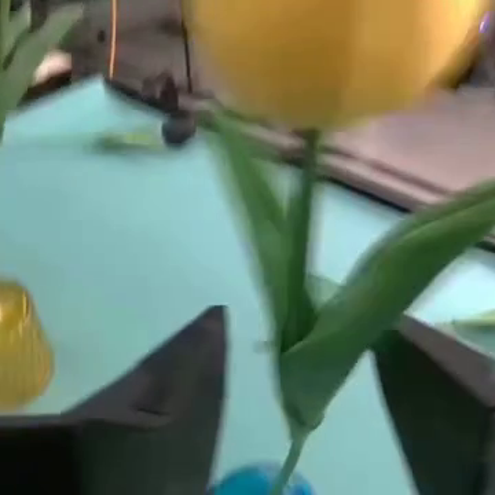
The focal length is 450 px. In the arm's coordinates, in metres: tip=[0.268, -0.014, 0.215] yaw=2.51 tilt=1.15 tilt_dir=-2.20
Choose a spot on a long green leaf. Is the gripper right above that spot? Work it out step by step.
Long green leaf: pixel (413, 255)
Going straight down, the gripper lands at: (309, 322)
Gap right in the image ≈ 0.018 m
Gap up in the image ≈ -0.007 m, ignoring height (the point only appears above the landing spot because of the viewpoint)
Image right, in the arm's axes = (cos(yaw), sin(yaw)) = (cos(2.51), sin(2.51)) = (-0.807, 0.590)
Image up, in the arm's axes = (-sin(yaw), cos(yaw)) = (-0.590, -0.807)
Move = gap right × image right + gap up × image up = 0.018 × (-0.807, 0.590) + (-0.007) × (-0.590, -0.807) = (-0.010, 0.016) m
Target = tip + move = (0.268, -0.014) + (-0.010, 0.016) = (0.258, 0.002) m
Distance to move = √((-0.010)² + 0.016²) = 0.019 m
Lined up (within 0.02 m)? 0.019 < 0.02, so yes
